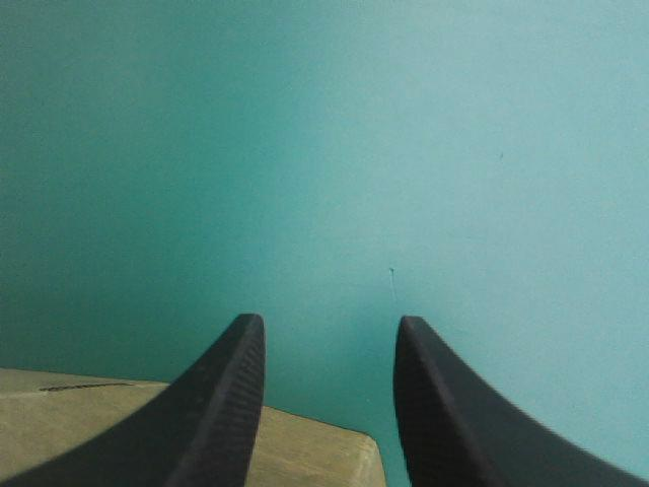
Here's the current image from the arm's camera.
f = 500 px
more distant: point x=102, y=51 or point x=397, y=289: Point x=102, y=51.
point x=147, y=174 observed depth: 29.5 centimetres.
point x=331, y=414 depth value: 25.4 centimetres.
range to point x=332, y=157: 27.9 centimetres.
point x=83, y=248 z-depth: 29.2 centimetres.
distance camera to point x=382, y=410: 25.1 centimetres.
